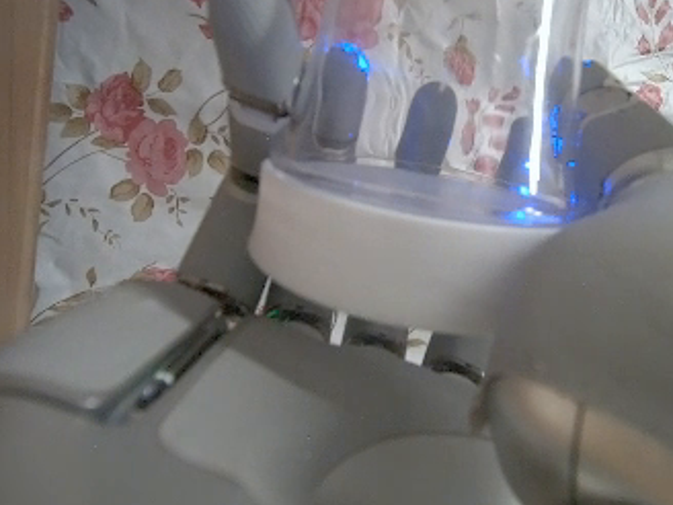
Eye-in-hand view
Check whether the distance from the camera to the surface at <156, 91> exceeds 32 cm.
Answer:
Yes
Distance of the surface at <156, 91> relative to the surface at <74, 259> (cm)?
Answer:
Around 15.1 cm
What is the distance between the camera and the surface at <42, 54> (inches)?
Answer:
Around 15.0 in
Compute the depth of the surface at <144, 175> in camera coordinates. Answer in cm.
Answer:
Around 44.1 cm
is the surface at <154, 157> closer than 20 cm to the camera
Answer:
No
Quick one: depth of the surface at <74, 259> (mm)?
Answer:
Around 440 mm
